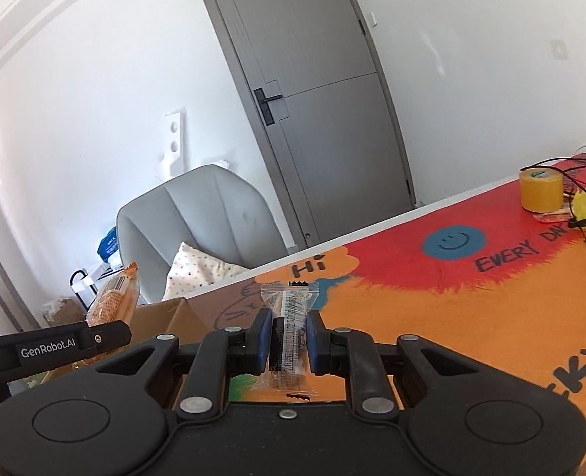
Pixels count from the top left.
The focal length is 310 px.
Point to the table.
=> (445, 308)
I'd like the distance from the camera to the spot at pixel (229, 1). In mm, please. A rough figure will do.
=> 1418mm.
